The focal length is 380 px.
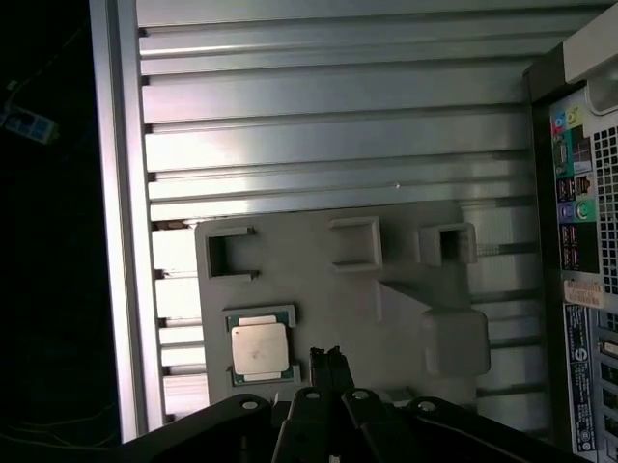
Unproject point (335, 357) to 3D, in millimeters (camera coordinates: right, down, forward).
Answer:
(12, 48, 156)

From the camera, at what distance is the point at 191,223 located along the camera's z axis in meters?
0.32

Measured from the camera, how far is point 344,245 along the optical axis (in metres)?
0.31

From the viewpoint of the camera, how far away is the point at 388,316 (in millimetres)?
287

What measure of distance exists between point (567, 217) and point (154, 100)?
34.0 centimetres

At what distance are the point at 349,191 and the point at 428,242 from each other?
7.6 centimetres

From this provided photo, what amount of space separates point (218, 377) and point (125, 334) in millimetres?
84

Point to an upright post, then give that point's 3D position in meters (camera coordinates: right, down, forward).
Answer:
(454, 338), at (0.066, 0.045, 0.171)

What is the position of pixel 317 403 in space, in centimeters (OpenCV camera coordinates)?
(0.3, 4.8, 11.0)

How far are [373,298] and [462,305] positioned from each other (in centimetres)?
7.5

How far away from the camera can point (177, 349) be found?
1.025ft

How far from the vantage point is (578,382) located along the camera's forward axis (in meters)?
0.30

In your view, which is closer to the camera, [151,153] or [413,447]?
[413,447]

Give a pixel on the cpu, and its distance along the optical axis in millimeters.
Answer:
[259, 348], 292 millimeters

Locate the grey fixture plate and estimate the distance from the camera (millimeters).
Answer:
[319, 290], 308 millimeters

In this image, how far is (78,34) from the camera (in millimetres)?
1125

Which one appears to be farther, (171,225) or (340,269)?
(171,225)

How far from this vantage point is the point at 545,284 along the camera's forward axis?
302 mm

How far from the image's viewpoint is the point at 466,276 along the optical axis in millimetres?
315

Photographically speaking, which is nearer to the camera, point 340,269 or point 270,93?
point 340,269
